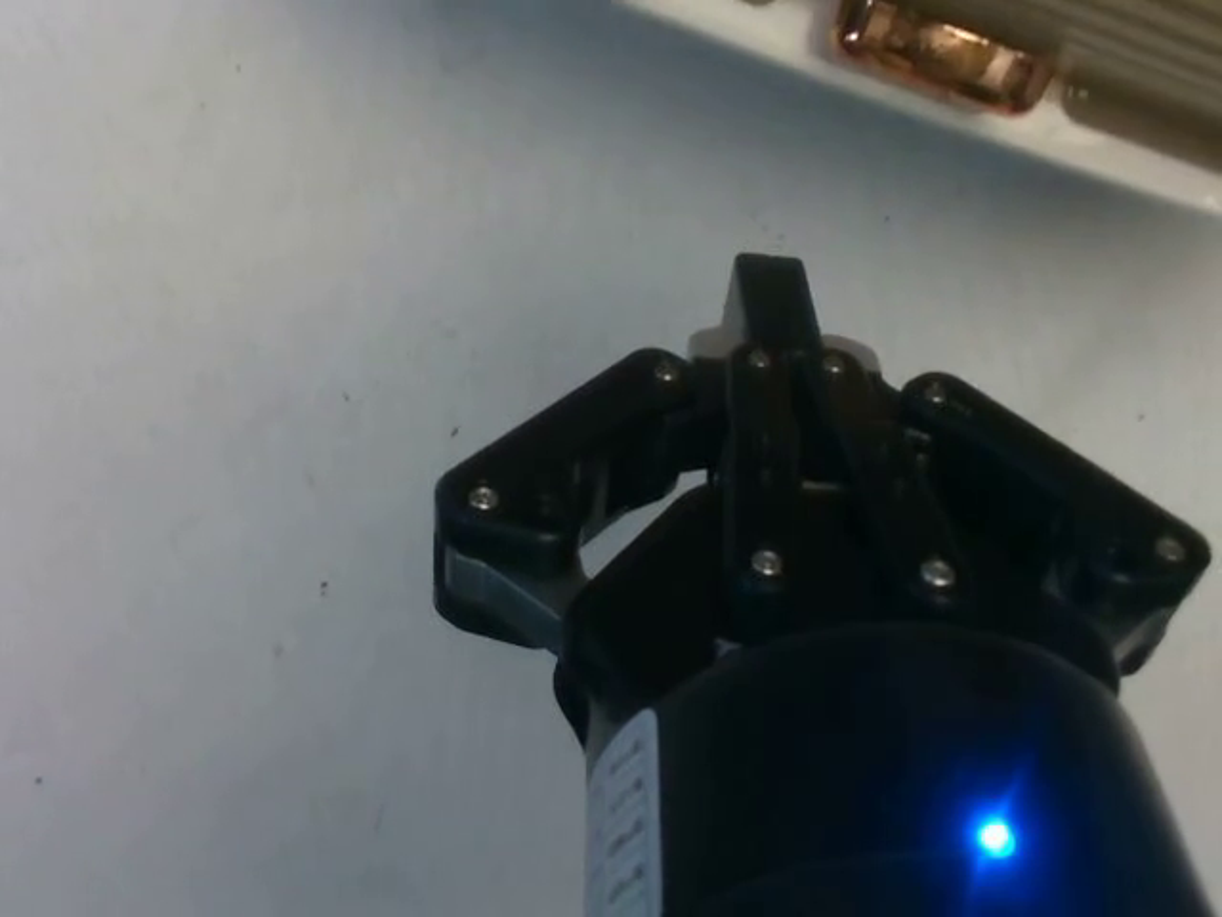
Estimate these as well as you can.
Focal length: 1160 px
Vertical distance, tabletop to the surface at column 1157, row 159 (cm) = 14
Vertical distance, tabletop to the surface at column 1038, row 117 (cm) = 14
